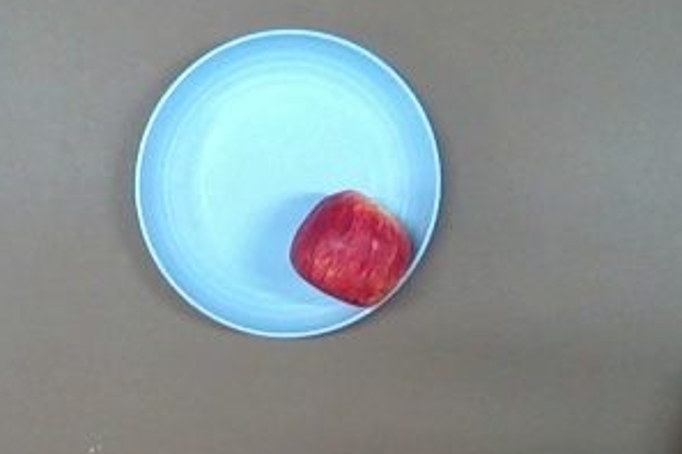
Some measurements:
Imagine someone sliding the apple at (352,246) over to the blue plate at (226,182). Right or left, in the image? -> left
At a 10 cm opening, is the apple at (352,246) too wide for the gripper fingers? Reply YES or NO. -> NO
